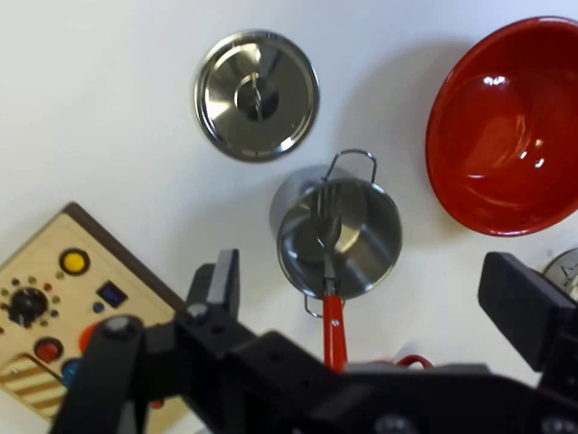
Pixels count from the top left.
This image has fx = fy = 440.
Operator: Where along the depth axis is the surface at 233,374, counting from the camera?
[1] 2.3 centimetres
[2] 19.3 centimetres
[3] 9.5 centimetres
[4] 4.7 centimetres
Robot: 3
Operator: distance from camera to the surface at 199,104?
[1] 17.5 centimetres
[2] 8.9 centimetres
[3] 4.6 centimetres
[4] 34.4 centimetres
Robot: 4
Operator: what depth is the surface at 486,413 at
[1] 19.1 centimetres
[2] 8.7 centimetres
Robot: 2
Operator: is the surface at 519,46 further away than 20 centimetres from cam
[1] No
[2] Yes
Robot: 2
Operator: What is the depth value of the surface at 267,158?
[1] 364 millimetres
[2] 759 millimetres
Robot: 1
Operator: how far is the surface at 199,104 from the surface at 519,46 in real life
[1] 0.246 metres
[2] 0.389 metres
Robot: 1
